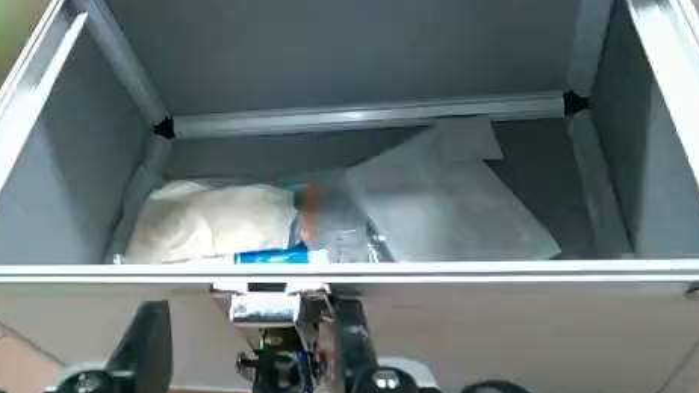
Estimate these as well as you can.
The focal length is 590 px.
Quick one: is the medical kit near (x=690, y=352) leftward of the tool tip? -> no
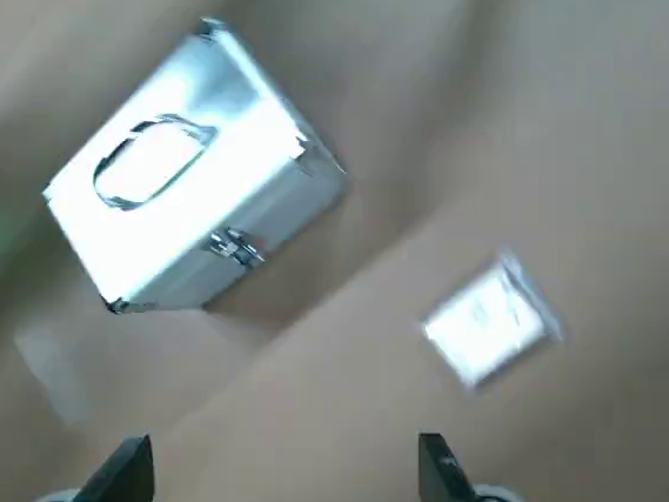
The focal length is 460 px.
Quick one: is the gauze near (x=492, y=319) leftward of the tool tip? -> no
